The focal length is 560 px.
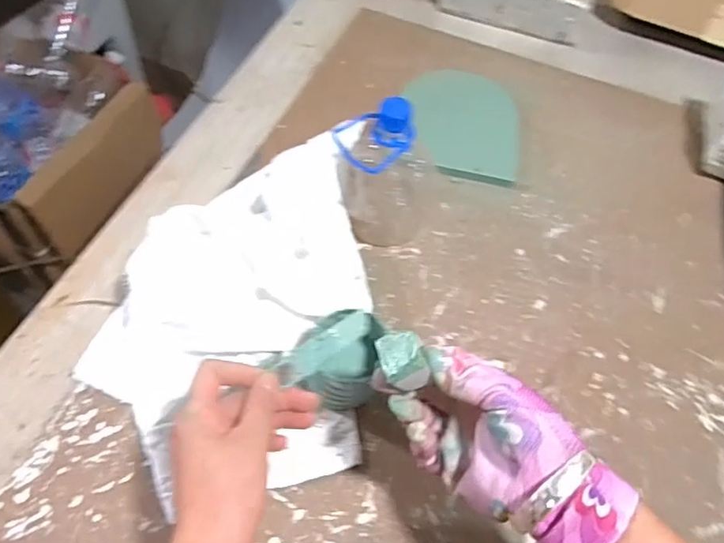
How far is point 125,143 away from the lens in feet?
4.296

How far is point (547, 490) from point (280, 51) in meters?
0.649

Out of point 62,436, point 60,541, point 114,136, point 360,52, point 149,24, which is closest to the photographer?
point 60,541

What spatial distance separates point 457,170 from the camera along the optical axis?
25.02 inches

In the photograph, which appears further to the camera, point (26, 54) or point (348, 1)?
point (26, 54)

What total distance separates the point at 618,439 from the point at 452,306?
18.2cm

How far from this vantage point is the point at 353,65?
746 millimetres

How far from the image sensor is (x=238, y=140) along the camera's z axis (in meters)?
0.644

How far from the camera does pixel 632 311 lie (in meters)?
0.550

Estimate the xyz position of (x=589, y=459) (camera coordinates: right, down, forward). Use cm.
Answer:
(12.4, 10.3, 30.5)

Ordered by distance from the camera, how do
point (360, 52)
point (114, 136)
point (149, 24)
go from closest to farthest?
point (360, 52), point (114, 136), point (149, 24)

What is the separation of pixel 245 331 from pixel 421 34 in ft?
1.825

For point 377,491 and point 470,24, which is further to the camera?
point 470,24

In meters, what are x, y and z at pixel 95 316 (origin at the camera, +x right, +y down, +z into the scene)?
(-0.243, 0.041, 0.509)

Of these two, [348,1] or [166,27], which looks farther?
[166,27]

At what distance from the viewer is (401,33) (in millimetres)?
812

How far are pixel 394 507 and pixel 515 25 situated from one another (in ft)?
2.215

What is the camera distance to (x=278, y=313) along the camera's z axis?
19.20 inches

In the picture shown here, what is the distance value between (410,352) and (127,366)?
258 millimetres

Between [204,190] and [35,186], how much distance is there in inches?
29.47

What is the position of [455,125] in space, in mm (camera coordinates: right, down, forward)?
(112, -173, 664)

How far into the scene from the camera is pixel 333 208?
55.8 centimetres

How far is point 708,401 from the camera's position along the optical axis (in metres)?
0.507
